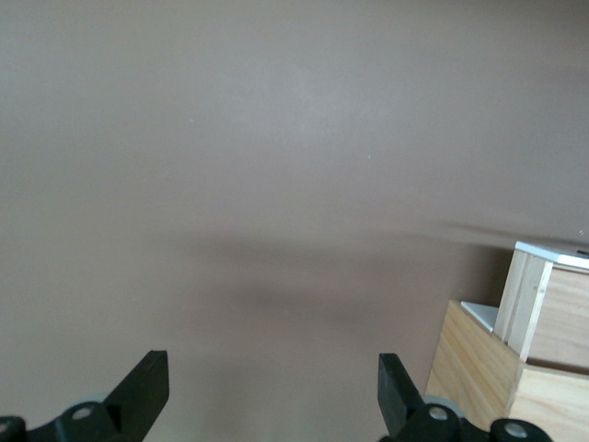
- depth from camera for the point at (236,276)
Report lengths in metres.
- 0.584m from the camera.
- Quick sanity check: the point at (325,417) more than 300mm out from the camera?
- Yes.
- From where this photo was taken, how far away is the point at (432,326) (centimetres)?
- Close to 59.9cm.
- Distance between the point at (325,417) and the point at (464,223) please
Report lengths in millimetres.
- Close to 415mm.
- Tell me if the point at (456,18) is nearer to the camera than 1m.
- Yes.
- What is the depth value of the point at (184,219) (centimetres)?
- 56.8cm.
